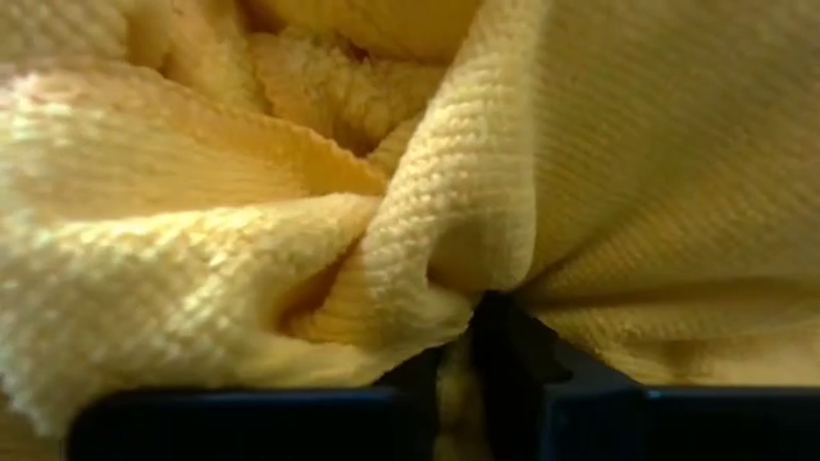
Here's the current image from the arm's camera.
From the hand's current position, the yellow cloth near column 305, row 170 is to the left.
